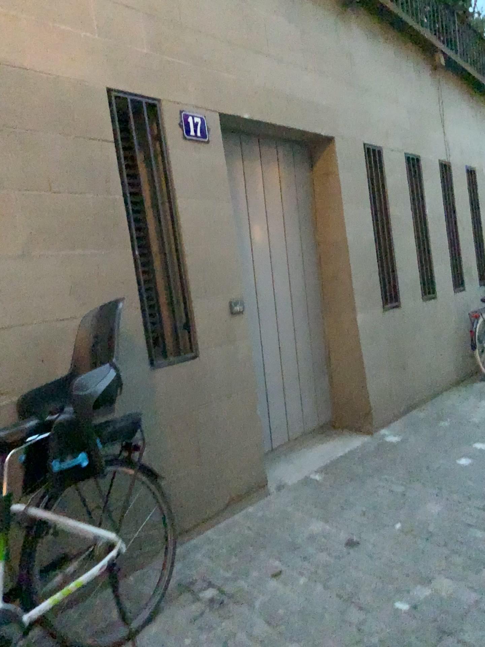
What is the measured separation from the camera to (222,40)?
3338 mm

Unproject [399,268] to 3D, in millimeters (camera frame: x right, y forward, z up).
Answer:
(1452, 4938, 446)

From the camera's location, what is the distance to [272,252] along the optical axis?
157 inches

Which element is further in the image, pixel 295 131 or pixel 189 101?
pixel 295 131

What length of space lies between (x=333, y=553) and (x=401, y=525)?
0.45 meters

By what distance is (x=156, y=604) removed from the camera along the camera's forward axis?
2.26 metres

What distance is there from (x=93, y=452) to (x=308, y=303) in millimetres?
2636

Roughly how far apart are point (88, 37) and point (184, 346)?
1.62 metres

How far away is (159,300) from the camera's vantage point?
296 cm

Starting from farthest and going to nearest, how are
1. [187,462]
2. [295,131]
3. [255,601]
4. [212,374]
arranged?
1. [295,131]
2. [212,374]
3. [187,462]
4. [255,601]

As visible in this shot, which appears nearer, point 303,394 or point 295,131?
point 295,131

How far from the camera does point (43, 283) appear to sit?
233 cm

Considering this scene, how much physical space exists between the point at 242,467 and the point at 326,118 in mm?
2705

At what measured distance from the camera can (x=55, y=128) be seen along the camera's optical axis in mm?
2432

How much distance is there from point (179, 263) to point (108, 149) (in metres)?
0.70

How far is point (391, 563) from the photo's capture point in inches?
96.7

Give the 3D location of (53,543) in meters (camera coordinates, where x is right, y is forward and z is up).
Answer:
(-0.69, 1.97, -0.83)

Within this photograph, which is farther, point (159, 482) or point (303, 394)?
point (303, 394)

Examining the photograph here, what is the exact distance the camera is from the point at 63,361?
237 cm

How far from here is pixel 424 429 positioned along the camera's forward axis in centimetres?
432

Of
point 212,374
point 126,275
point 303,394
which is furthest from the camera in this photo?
point 303,394

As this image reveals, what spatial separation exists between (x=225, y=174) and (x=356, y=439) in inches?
90.4

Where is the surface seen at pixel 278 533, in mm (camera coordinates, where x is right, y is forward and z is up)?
(191, 2812, -1136)
